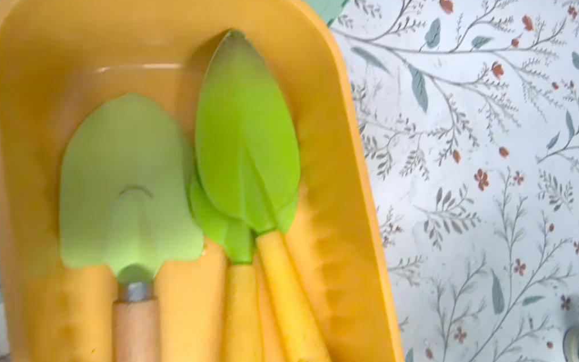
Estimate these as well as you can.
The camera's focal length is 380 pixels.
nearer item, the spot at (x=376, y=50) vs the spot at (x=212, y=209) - the spot at (x=212, y=209)
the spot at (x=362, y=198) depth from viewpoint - 201 millimetres
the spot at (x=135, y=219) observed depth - 200 millimetres
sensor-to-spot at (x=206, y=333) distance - 216 millimetres
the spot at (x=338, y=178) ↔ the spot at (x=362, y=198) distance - 23 millimetres
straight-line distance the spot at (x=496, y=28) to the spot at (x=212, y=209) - 322 millimetres
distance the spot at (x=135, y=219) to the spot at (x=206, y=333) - 73 millimetres
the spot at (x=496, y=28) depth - 370 millimetres
